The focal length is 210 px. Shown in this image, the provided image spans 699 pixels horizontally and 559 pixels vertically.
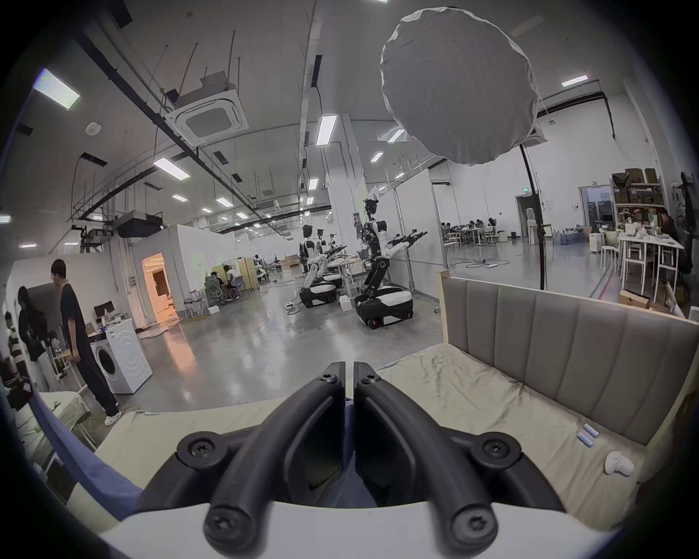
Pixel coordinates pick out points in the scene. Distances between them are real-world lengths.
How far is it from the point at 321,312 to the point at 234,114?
11.492ft

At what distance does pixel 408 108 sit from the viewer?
827 mm

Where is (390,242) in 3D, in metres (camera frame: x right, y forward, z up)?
(0.507, 2.468, 0.451)

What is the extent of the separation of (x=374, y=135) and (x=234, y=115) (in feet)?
18.430

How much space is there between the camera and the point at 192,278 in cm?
553.0

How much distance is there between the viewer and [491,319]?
65.9 centimetres

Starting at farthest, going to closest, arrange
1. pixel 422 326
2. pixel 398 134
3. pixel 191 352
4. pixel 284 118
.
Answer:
pixel 398 134 → pixel 284 118 → pixel 191 352 → pixel 422 326

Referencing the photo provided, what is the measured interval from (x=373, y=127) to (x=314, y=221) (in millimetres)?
4175

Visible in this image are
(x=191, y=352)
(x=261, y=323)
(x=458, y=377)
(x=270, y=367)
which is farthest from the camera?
(x=261, y=323)

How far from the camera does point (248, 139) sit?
5128mm

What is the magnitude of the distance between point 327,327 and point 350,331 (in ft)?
1.345

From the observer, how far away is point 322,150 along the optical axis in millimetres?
5610

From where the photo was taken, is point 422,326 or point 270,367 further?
point 422,326

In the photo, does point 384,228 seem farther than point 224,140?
No

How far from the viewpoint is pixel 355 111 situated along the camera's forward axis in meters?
5.182

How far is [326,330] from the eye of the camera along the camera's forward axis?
2.713 m

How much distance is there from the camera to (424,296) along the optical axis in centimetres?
315.1

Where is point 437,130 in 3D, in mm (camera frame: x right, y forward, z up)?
(453, 825, 771)

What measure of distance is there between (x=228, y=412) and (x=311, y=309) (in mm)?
3129

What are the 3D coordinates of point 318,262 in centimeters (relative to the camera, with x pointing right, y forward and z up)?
(-58.9, 391.2, 33.1)

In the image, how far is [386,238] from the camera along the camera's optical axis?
2.316m

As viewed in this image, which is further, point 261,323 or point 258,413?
point 261,323

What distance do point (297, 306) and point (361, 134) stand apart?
19.998 ft
